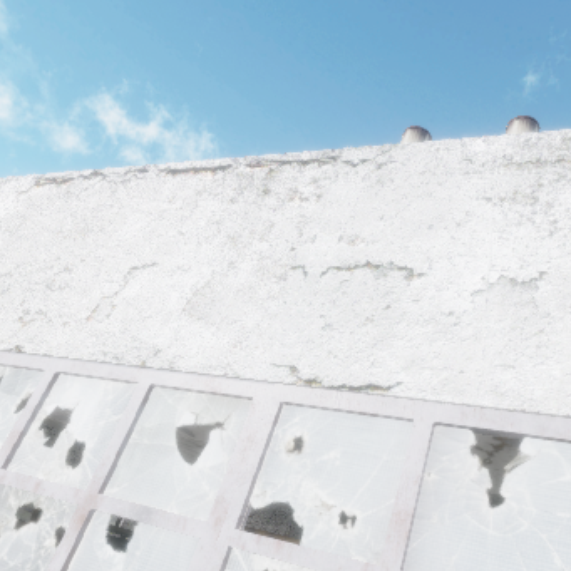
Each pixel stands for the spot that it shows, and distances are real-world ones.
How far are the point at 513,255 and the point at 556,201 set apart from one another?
63 centimetres

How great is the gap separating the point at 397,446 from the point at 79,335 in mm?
7089

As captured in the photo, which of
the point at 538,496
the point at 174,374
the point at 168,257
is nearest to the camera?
the point at 174,374

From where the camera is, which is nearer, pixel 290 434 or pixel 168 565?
pixel 290 434

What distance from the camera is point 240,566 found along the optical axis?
73.2 feet

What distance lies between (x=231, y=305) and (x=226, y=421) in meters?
8.59

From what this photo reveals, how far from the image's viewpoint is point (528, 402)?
342 cm

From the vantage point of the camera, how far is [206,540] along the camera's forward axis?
3908 mm

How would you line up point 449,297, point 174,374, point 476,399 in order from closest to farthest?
1. point 476,399
2. point 449,297
3. point 174,374

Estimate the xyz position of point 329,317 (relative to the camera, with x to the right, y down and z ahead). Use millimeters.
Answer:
(394, 291, 4652)

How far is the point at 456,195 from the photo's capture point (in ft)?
16.0

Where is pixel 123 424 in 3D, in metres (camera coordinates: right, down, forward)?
(-1.45, 1.28, 4.98)

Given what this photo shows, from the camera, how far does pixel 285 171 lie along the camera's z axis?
6.17m

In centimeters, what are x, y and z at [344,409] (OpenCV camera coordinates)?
(46, 97, 407)

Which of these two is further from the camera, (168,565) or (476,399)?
(168,565)

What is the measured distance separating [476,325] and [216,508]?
2443mm

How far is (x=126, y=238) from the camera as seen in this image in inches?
263

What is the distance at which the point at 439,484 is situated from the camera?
1217cm

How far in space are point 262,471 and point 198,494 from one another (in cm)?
2333

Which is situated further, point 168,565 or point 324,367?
point 168,565

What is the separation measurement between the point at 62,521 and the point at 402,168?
13.4m

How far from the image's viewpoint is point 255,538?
3745 millimetres

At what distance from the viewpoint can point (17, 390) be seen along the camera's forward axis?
1782cm
